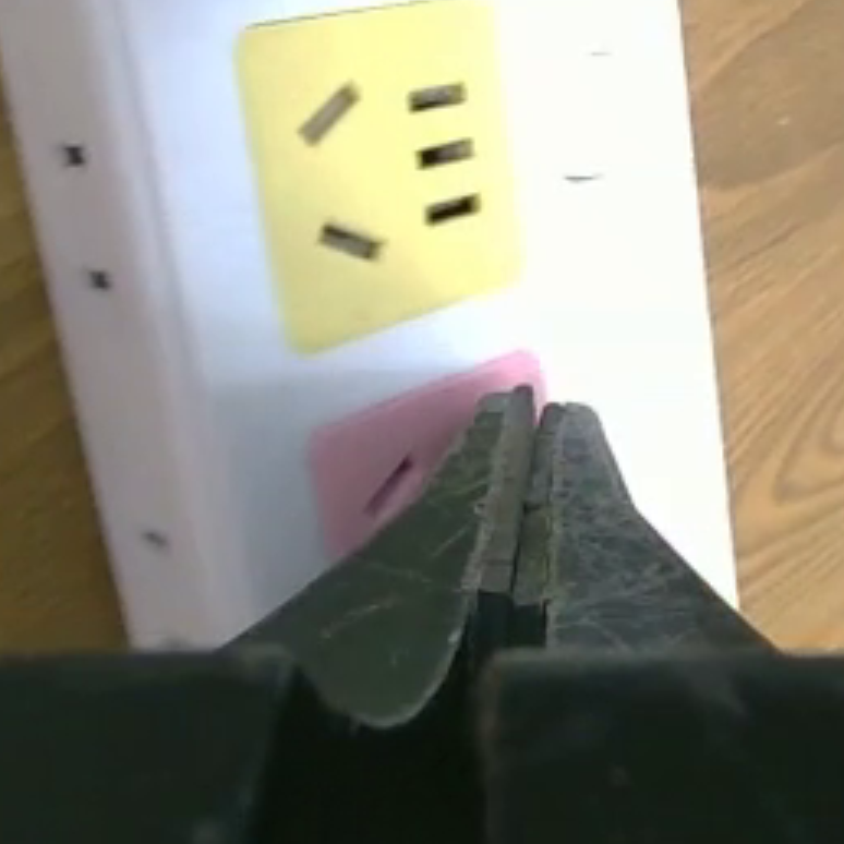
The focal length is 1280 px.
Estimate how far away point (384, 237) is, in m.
0.14
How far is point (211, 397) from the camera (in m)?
0.13
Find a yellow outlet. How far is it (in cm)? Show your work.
Position in the image: (371, 106)
Edge pixels: (360, 10), (406, 318)
Size in the image = √((406 − 360)² + (318 − 10)²) = 311 px
True size ≈ 3.3 cm
Depth = focal length × true size ÷ size in the image = 1280 × 3.3 ÷ 311 = 13.6 cm
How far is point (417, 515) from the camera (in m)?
0.11
